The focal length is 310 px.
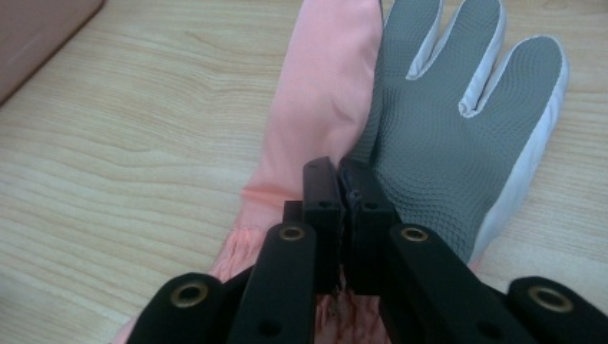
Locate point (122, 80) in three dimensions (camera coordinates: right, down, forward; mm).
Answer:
(-120, -60, 205)

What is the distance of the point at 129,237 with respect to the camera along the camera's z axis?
0.481ft

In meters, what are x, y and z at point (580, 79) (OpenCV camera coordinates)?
(0.136, -0.045, 0.152)

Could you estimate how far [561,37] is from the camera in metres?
0.17

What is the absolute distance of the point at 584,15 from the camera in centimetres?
17.2

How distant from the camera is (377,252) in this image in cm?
7.5

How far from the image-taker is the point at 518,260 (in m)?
0.12

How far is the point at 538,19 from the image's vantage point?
17.6 centimetres

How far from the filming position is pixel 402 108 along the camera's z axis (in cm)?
11.3

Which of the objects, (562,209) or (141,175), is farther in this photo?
(141,175)

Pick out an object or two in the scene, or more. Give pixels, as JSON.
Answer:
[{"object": "grey palm", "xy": [443, 129]}]

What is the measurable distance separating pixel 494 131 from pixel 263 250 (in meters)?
0.10

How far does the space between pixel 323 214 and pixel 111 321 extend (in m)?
0.11

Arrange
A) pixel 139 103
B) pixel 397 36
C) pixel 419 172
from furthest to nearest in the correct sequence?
pixel 139 103 > pixel 397 36 > pixel 419 172

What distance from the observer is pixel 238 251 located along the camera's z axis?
0.365 feet

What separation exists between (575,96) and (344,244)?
0.481ft

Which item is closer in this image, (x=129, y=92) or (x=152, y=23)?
(x=129, y=92)

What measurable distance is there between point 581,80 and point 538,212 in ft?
0.26
